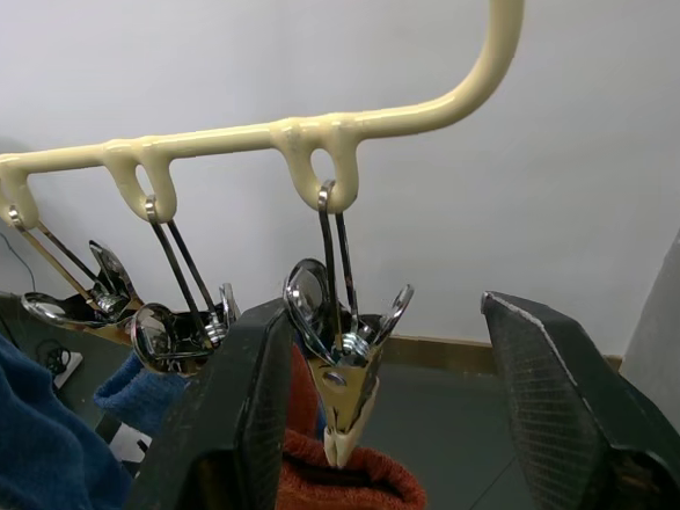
(1) If I'm looking through this camera, how far away is point (498, 357)? (Unit: centimetres) Just the number.
Solution: 10.0
(2) How far from the camera would you say point (630, 412) is? (Unit: centimetres) Just the number.
Solution: 6.4
(3) Can you measure point (630, 412) to point (240, 449)? (Unit: centimetres) Just the number.
Solution: 5.5
